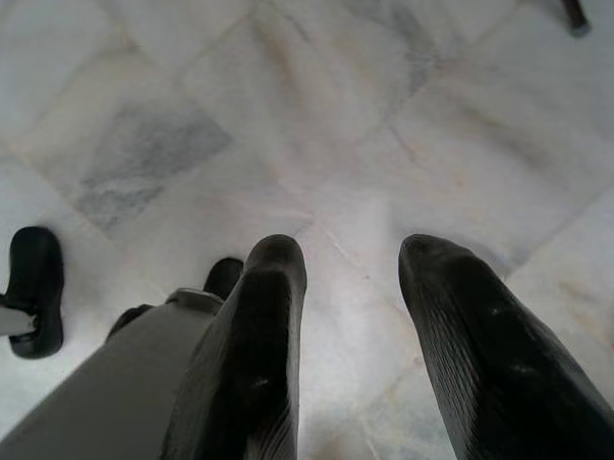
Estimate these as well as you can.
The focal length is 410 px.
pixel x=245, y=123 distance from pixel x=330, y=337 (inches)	14.4
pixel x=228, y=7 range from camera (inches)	25.7
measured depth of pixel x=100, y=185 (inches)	25.3
